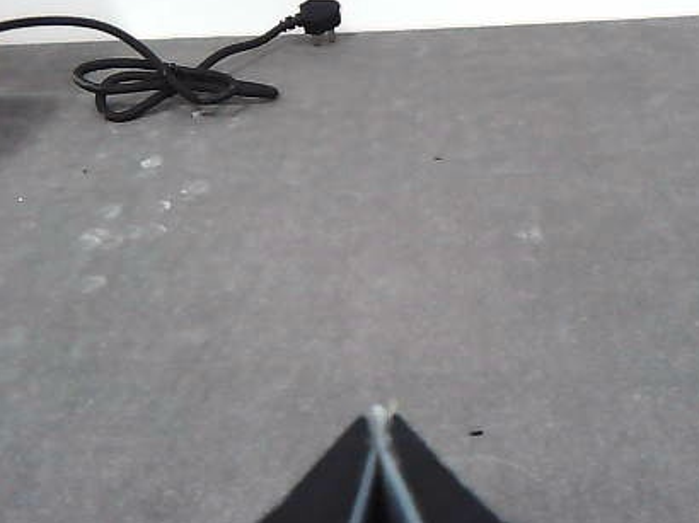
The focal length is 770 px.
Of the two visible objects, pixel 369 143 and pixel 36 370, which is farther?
pixel 369 143

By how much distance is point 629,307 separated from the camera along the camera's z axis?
0.345 metres

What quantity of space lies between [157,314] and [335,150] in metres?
0.195

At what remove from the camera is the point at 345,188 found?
463 millimetres

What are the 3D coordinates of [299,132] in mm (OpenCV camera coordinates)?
(-35, -90, 538)

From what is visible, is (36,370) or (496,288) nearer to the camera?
(36,370)

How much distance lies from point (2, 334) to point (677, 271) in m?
0.316

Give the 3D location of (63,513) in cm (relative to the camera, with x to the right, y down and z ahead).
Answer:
(-9.7, 8.6, 26.5)

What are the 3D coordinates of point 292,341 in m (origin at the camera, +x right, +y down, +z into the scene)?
(-0.025, 0.035, 0.338)

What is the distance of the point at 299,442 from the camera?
0.287 meters

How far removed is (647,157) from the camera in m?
0.475

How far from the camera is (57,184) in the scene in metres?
0.483

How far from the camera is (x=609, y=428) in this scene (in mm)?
283

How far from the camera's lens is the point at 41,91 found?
627 millimetres

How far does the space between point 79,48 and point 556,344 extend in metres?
0.563

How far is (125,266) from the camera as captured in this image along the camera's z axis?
398 mm

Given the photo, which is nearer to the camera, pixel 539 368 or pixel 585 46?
pixel 539 368

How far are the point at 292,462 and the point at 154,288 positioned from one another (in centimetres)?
13.9

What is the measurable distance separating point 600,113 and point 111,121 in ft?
1.148

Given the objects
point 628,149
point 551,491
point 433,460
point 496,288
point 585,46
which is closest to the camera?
point 433,460

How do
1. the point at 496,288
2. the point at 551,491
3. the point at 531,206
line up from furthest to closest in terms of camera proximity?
the point at 531,206 > the point at 496,288 > the point at 551,491

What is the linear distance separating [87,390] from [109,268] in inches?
3.72

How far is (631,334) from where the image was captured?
329 mm
